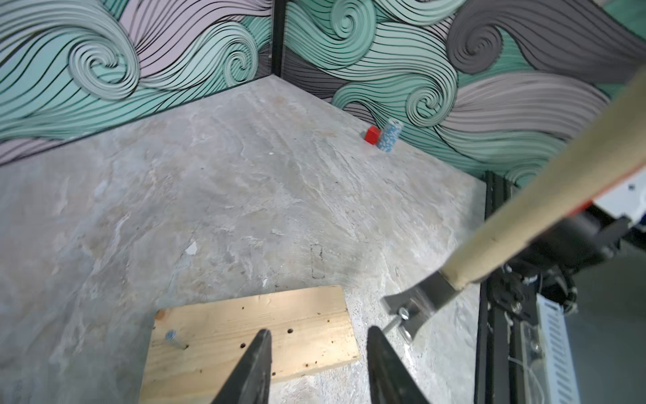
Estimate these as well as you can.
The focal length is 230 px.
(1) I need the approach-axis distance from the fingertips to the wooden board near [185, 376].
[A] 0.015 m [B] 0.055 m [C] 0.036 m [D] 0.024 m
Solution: [B] 0.055 m
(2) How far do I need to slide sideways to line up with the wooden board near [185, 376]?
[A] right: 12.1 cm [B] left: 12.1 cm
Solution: [B] left: 12.1 cm
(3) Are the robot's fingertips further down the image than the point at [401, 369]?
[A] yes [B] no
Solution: [B] no
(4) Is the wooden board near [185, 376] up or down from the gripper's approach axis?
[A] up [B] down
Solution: [B] down
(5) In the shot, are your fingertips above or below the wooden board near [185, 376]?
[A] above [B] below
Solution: [A] above
